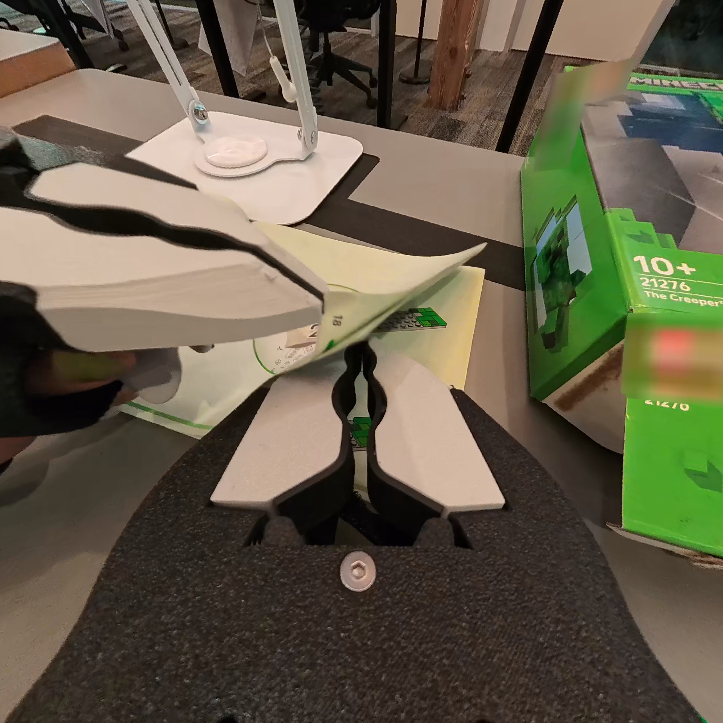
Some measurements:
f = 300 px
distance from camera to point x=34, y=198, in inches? about 3.1 inches
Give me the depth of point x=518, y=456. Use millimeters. about 74 millimeters
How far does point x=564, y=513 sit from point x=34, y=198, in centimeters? about 14.7 centimeters
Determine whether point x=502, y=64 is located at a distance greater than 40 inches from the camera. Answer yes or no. yes
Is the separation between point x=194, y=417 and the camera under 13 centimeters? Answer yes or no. no
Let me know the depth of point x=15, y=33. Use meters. about 0.458 meters
